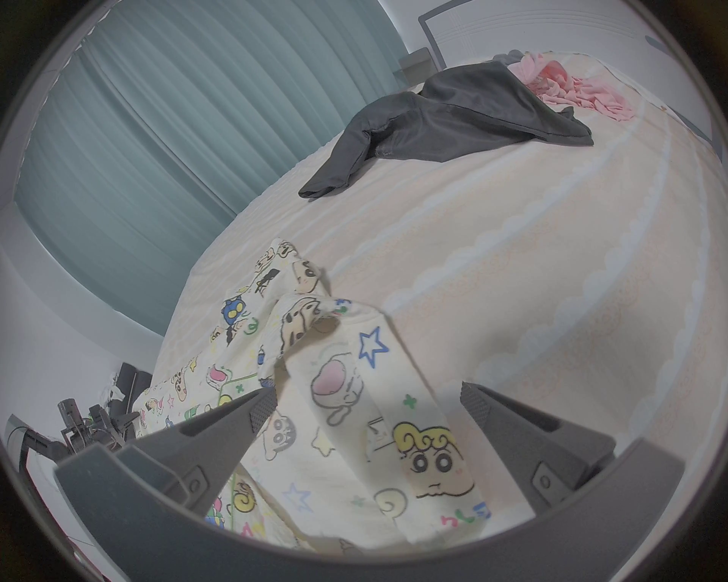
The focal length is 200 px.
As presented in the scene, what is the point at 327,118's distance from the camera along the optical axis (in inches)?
39.90

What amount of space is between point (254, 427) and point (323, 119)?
1520mm

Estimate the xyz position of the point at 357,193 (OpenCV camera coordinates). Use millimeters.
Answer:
(-10, -156, 293)

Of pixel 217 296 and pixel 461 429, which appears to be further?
pixel 217 296

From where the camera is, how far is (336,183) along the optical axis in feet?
1.03

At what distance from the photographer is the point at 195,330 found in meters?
0.36

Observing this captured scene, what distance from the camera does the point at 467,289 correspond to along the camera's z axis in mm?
125

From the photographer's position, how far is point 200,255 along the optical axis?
4.219 ft

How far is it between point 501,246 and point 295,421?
8.15 inches

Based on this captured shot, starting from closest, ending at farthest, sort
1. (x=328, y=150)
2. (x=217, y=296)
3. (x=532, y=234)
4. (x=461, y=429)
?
1. (x=461, y=429)
2. (x=532, y=234)
3. (x=217, y=296)
4. (x=328, y=150)

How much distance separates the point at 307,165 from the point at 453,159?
675mm

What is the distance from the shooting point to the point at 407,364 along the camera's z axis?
115 mm

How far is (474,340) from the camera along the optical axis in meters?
0.11

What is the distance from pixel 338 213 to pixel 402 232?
13.8 cm

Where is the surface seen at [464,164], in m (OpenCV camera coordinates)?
(0.126, -0.158, 0.202)

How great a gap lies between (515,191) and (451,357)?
0.544ft

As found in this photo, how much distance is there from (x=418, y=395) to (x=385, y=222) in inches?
6.90

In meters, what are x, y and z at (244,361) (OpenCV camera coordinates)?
(-0.130, 0.077, 0.188)

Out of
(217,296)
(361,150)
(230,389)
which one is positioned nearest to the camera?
(230,389)

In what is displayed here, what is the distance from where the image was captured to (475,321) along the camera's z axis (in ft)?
0.37

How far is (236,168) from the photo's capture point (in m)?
1.01

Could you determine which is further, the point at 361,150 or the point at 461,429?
the point at 361,150

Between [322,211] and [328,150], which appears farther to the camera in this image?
[328,150]
